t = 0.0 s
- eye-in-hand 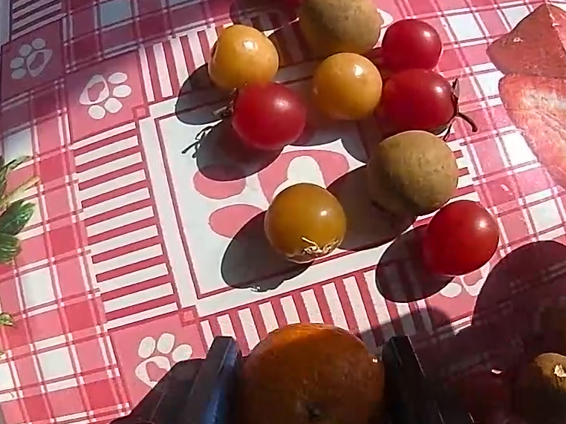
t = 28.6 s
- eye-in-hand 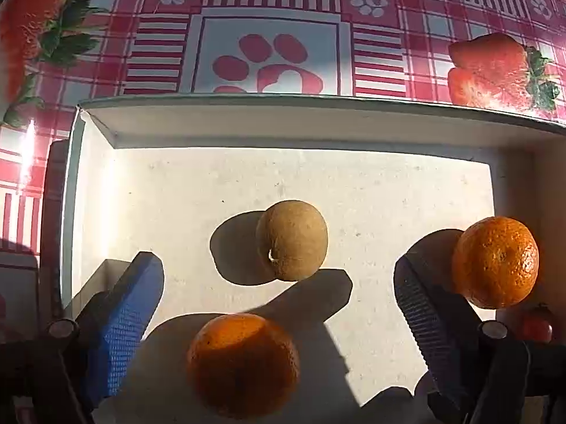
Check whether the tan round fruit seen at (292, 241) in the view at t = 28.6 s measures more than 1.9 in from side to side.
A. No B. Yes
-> A. No
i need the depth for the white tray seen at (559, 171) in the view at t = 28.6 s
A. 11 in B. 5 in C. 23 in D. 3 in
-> B. 5 in
